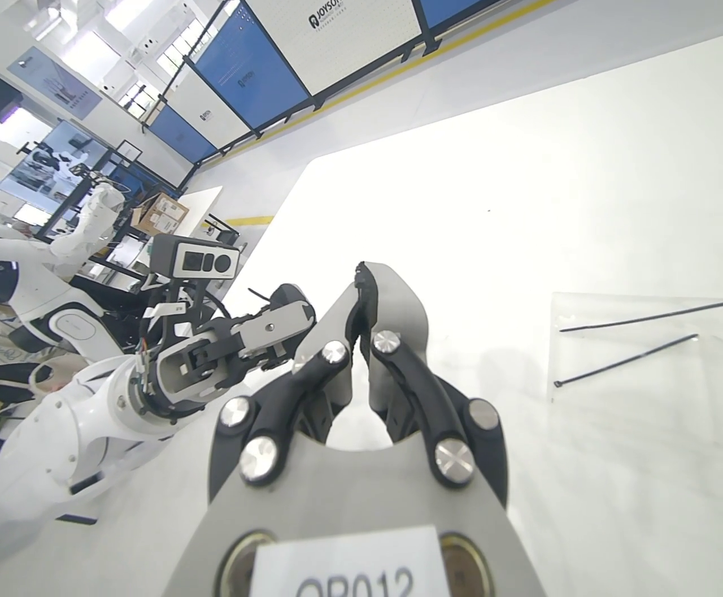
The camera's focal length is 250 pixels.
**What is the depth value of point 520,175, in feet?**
1

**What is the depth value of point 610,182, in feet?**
1

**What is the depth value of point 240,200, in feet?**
9

